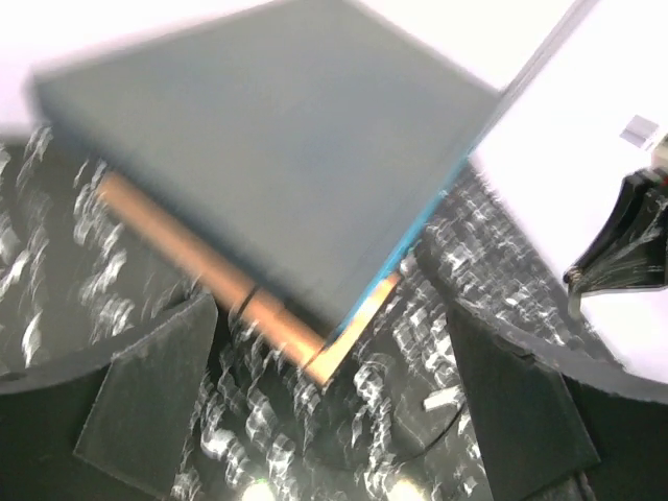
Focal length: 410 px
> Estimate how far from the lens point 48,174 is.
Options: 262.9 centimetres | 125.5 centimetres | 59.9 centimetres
59.9 centimetres
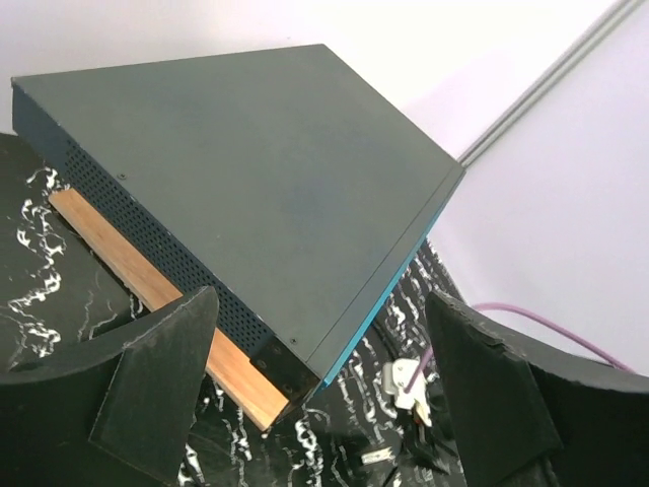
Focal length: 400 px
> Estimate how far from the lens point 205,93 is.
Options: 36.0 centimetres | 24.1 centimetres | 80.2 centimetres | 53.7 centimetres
36.0 centimetres
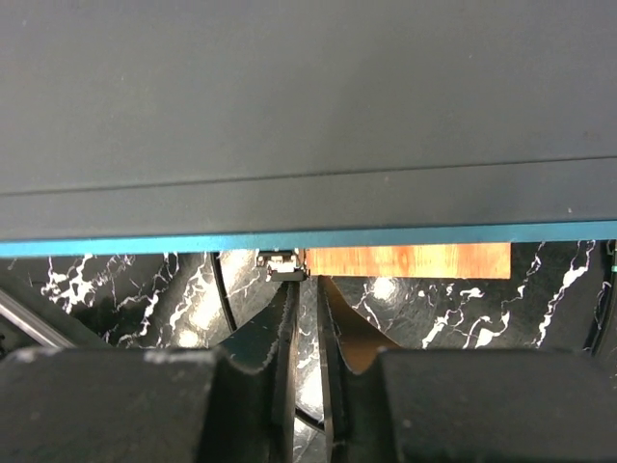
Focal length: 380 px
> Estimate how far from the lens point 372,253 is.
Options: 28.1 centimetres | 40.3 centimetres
40.3 centimetres
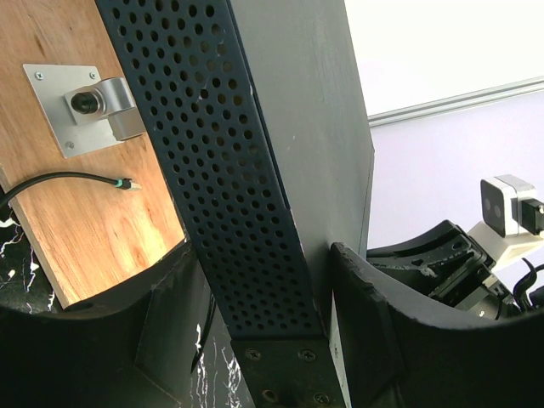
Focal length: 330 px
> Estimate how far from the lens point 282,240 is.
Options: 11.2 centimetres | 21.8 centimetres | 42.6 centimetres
11.2 centimetres
